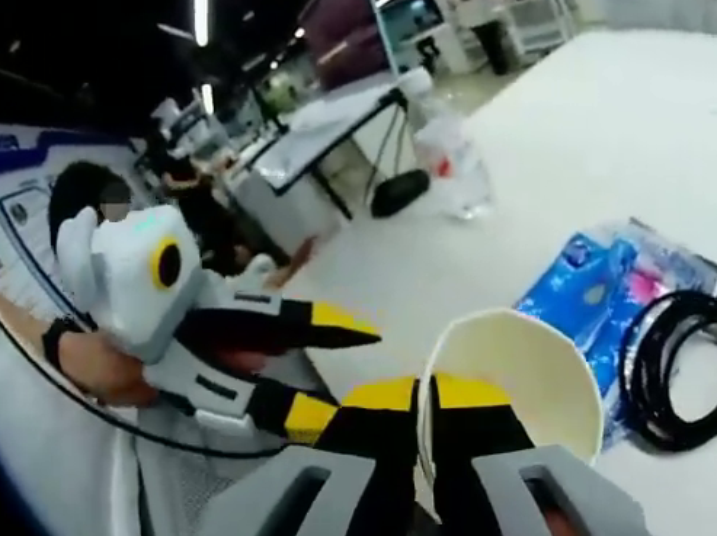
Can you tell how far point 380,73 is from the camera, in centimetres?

Around 41.4 centimetres.

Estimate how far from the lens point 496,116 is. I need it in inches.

Around 18.6 inches.

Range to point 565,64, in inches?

Around 19.2 inches.

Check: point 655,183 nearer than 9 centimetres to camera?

No.

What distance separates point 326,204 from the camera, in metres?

Around 1.810 metres.

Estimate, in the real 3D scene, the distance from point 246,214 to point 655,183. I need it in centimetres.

Around 195.5 centimetres.

